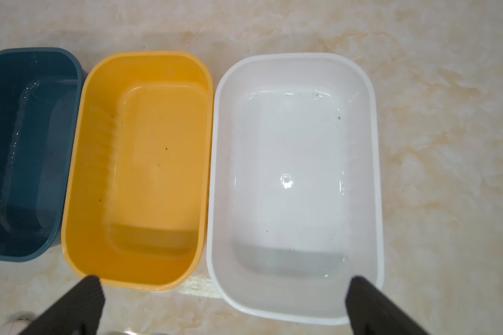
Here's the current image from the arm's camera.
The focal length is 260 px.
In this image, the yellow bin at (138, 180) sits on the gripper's left.
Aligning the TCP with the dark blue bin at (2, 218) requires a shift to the left.
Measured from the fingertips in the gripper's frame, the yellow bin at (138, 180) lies 11.7 cm left, 10.3 cm down and 23.0 cm forward.
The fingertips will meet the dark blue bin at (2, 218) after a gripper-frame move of 31.5 cm left, 15.8 cm down and 21.9 cm forward.
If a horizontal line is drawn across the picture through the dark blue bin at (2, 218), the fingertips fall below it.
